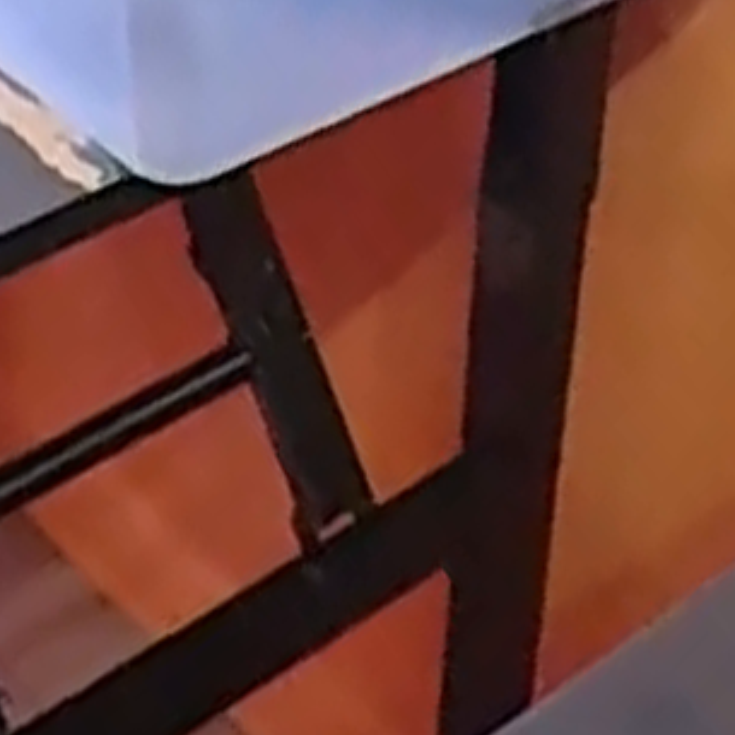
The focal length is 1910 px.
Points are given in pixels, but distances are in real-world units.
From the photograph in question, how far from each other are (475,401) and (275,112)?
0.25 m

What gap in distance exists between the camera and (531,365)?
0.73 metres

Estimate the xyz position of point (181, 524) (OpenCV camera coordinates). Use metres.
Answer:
(-0.112, 0.094, 1.161)

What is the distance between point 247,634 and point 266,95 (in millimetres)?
257

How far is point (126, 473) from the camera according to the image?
44.09 inches

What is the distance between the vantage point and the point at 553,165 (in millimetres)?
672

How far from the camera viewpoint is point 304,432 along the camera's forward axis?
708mm

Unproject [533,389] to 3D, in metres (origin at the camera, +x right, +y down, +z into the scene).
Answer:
(0.063, 0.008, 0.737)

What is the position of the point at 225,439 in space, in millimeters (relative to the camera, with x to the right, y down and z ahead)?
(-85, 43, 1140)

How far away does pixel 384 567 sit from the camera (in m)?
0.72

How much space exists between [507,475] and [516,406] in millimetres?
30

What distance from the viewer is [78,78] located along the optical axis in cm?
62.1

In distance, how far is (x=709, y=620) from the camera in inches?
15.32

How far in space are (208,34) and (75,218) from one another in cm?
6.5

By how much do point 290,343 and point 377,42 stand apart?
20.7cm

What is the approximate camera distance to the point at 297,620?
70.2cm

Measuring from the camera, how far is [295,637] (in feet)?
2.31
